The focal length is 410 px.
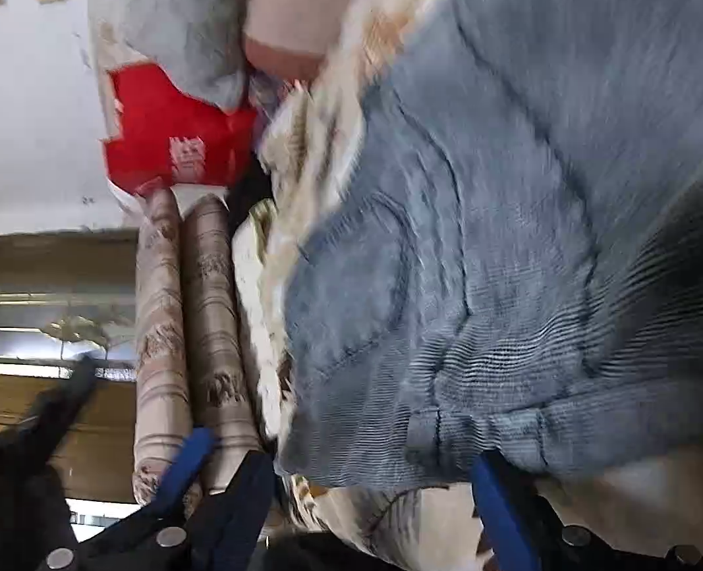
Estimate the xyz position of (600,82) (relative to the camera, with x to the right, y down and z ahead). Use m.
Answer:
(0.058, -0.052, 0.076)

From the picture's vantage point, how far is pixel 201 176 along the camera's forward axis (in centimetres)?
87.0

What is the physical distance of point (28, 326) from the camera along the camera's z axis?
3.765ft

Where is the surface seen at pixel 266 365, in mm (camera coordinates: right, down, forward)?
(-140, 129, 647)

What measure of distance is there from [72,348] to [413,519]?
1.41 metres

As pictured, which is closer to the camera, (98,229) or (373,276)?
(373,276)

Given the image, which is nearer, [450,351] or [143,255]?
[450,351]

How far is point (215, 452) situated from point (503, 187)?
0.61 meters

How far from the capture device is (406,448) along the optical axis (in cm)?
14.6

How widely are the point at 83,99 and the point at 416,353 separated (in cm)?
126.4

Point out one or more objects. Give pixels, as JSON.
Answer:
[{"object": "waistband", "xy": [493, 432]}]

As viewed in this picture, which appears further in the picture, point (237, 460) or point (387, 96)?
point (237, 460)

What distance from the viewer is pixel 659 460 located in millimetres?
68

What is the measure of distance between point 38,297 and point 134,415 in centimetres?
62.1

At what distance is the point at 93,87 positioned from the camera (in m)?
0.89

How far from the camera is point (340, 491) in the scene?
0.30 meters

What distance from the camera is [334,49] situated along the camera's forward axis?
513 mm

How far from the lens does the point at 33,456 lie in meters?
0.10
